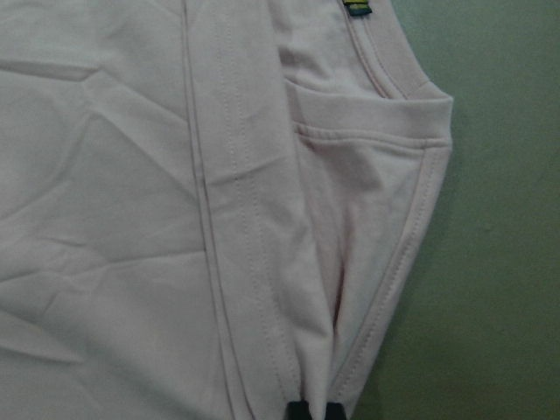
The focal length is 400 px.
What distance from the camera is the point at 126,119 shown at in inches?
7.19

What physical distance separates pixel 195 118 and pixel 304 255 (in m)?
0.079

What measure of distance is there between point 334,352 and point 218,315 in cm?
4.8

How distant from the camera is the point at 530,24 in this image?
192mm

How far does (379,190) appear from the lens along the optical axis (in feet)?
0.569

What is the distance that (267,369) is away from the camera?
154 mm

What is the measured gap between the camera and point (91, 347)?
16.1 centimetres

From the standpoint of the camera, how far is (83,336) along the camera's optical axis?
0.162 meters

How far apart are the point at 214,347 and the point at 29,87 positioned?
0.481ft

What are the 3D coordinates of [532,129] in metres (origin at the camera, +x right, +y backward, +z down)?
(0.112, -0.180, -0.036)

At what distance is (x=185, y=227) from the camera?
0.561 feet

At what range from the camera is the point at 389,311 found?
6.34 inches

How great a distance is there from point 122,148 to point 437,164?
138 millimetres

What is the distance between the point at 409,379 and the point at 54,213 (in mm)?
161

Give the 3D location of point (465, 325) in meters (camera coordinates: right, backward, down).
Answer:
(0.073, -0.161, 0.046)

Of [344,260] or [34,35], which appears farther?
[34,35]

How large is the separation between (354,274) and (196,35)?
0.432 feet

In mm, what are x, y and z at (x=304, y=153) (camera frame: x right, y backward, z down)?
(11, -179, -24)

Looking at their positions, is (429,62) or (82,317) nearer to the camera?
(82,317)

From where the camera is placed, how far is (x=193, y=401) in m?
0.156

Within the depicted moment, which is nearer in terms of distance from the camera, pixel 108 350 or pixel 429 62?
pixel 108 350
